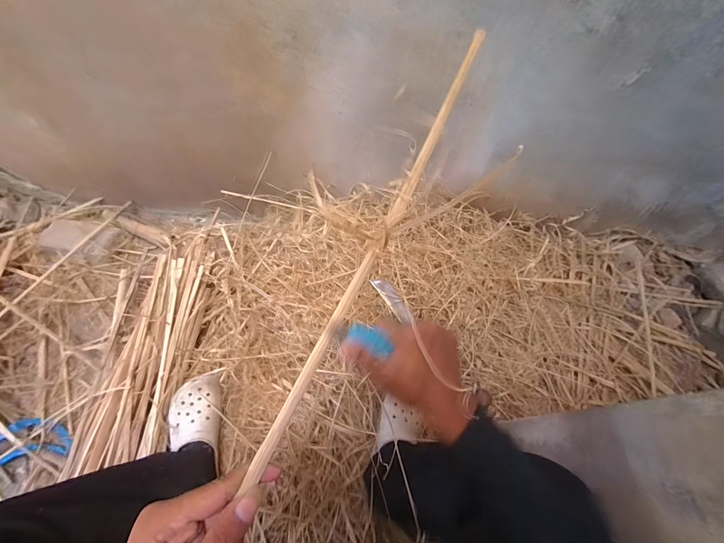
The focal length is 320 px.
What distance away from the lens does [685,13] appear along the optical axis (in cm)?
48.7

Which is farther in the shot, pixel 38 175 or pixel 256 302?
pixel 38 175

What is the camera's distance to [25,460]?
2.278ft

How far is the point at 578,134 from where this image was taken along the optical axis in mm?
682

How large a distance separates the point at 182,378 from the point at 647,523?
2.699ft

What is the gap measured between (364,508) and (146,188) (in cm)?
104.3

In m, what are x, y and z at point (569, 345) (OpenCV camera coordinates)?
(0.527, 0.188, 0.801)

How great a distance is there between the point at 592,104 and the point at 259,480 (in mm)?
819

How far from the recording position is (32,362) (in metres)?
0.81

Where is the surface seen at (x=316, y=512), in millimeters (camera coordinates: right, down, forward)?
(-91, 481, 629)

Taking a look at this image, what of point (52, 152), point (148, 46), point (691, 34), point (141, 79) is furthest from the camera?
point (52, 152)

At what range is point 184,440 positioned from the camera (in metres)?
0.65

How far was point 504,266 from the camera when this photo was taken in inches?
32.80

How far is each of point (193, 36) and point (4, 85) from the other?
1.676 feet

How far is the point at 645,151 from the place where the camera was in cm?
70.0

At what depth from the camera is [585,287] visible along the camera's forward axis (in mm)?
863

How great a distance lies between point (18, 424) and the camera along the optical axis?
70.8 cm

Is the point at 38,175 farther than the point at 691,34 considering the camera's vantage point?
Yes

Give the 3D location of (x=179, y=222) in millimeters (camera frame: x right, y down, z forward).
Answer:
(-605, -162, 1046)

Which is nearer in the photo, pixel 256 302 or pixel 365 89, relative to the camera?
pixel 365 89

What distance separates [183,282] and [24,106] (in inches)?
21.95

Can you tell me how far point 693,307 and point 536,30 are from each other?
796 millimetres

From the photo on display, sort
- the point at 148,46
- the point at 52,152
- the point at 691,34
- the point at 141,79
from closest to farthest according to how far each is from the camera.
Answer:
1. the point at 691,34
2. the point at 148,46
3. the point at 141,79
4. the point at 52,152
